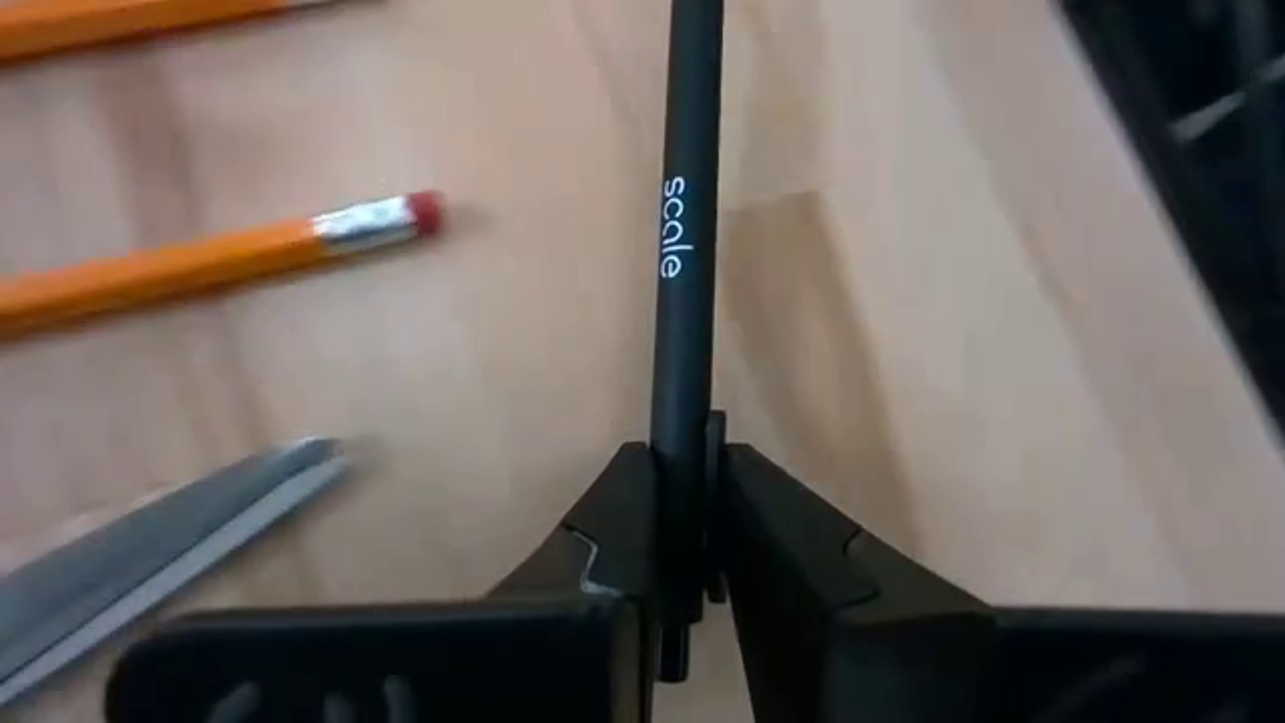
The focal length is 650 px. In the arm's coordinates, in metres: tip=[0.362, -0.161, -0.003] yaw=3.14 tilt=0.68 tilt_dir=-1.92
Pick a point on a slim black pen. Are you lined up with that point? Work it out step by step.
Slim black pen: at (689, 239)
Spot straight below the gripper: (695, 484)
Offset right in the picture ≈ -0.007 m
Offset up in the picture ≈ 0.036 m
Picture right, in the arm's axes = (cos(yaw), sin(yaw)) = (cos(3.14), sin(3.14)) = (-1.000, 0.002)
Picture up, in the arm's axes = (-sin(yaw), cos(yaw)) = (-0.002, -1.000)
Move = offset right · picture right + offset up · picture up = -0.007 · (-1.000, 0.002) + 0.036 · (-0.002, -1.000) = (0.007, -0.036) m
New position = tip + move = (0.362, -0.161) + (0.007, -0.036) = (0.369, -0.197) m
Length of the move = √(0.007² + (-0.036)²) = 0.037 m
Lined up (within 0.02 m)? 0.037 ≥ 0.02, so no
